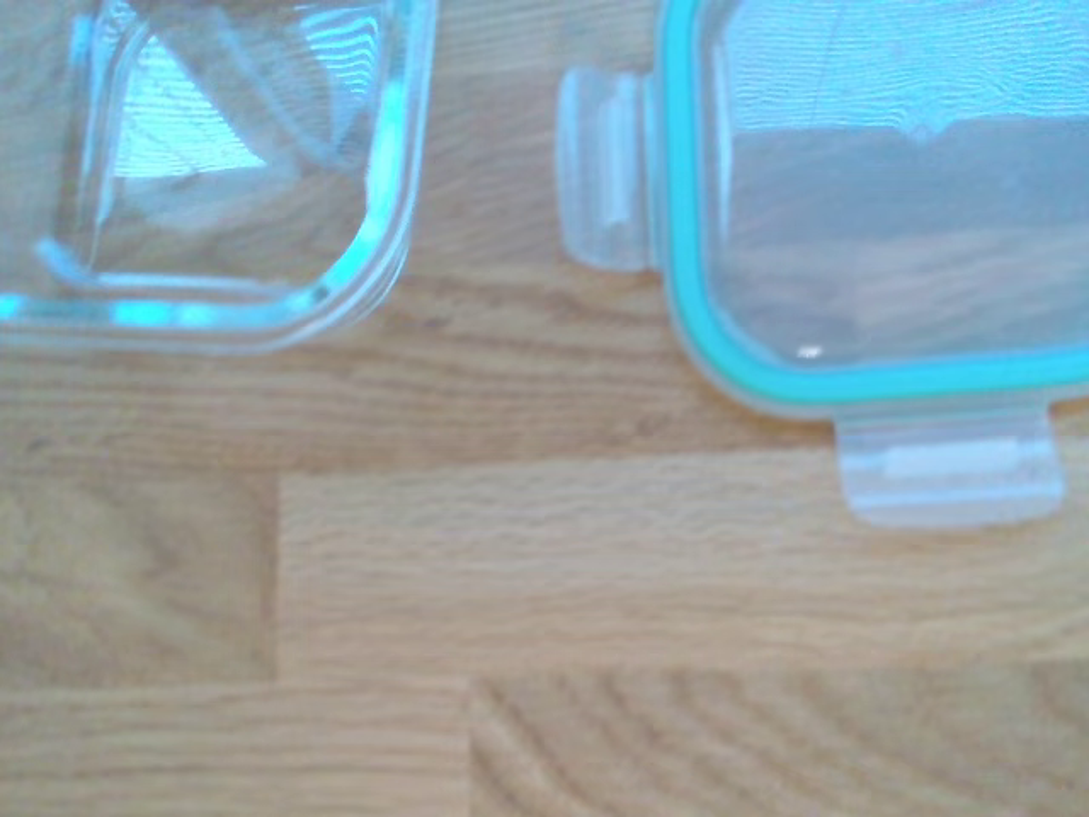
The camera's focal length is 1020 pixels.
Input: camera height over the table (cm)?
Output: The camera is 25.5cm above the table.
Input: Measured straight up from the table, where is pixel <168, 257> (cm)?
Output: Measured up from the table, pixel <168, 257> is at 0.0cm.
